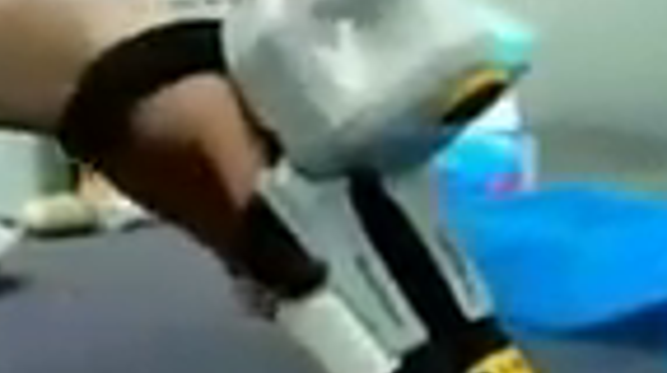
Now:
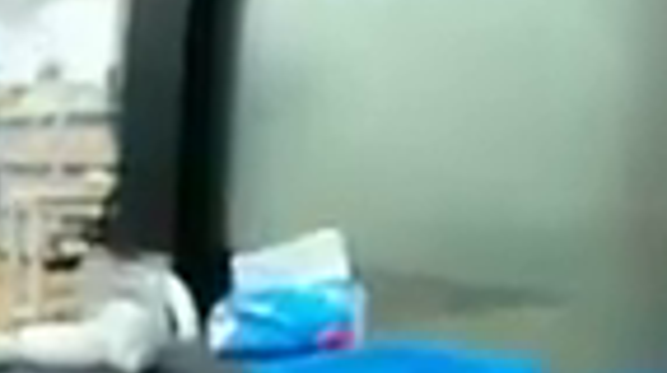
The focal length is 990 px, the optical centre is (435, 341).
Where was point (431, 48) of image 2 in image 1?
out of view
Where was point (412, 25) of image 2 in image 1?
out of view
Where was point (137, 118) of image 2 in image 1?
out of view
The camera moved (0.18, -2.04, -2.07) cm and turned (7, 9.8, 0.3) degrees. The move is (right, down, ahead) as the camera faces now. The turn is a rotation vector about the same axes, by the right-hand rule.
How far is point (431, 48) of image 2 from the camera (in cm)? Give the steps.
Same point in image 1: out of view, so can't triangulate
Depth by eye ≈ 86.8 cm
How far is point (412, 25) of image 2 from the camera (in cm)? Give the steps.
Same point in image 1: out of view, so can't triangulate
Depth by eye ≈ 87.8 cm
